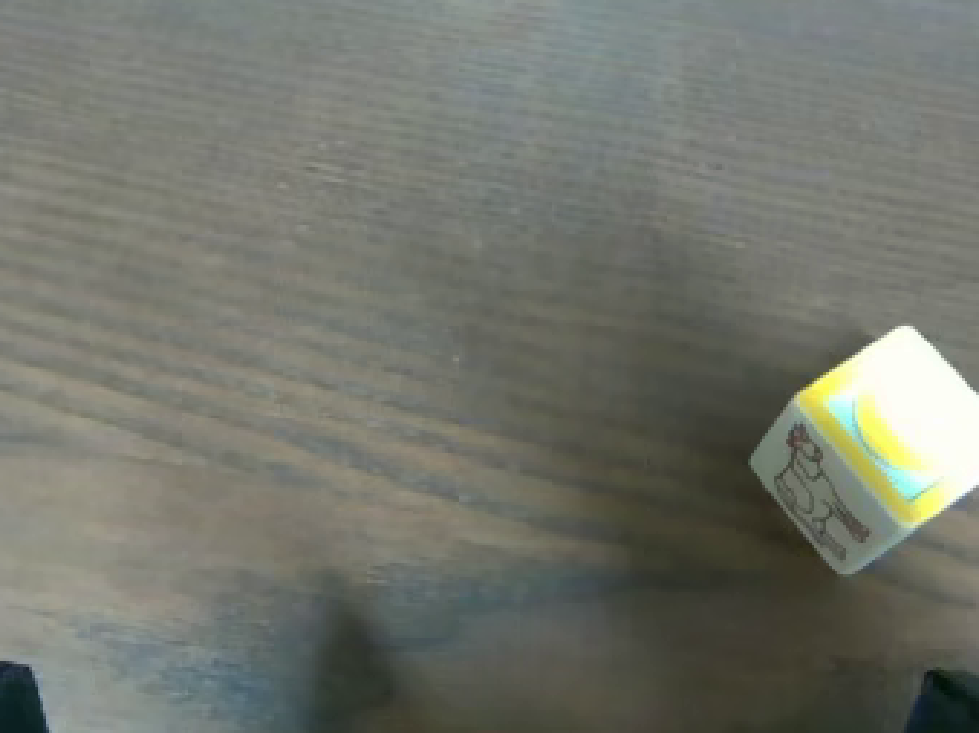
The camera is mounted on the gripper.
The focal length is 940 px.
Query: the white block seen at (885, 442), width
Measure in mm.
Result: approx. 40 mm
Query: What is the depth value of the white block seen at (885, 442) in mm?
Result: approx. 163 mm
